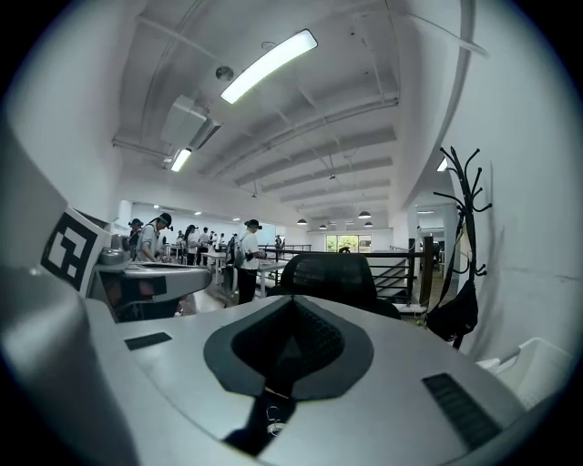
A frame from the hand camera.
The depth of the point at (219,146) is 3.0 metres.
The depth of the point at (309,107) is 2.0 metres.
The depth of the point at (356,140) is 2.7 metres.
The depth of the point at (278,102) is 1.8 metres.
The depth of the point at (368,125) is 2.2 metres.
